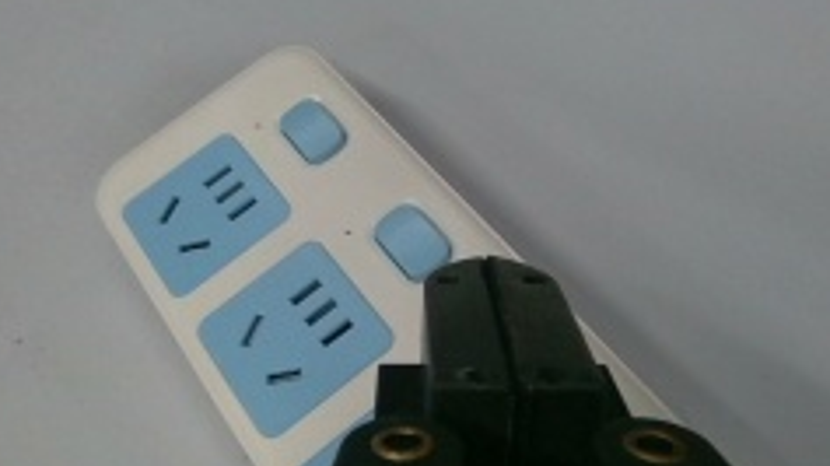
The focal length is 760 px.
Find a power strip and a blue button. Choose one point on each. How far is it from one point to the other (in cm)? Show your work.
Power strip: at (260, 292), depth ≈ 17.1 cm
Blue button: at (415, 240), depth ≈ 16.8 cm
Gap across the image ≈ 3.6 cm
Depth gap = 17.1 − 16.8 = 0.3 cm
Straight-line distance = √(gap across the image² + depth gap²) = √(3.6² + 0.3²) = 3.6 cm
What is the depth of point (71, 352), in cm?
20.9
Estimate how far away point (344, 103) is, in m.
0.190
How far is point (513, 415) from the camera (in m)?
0.078
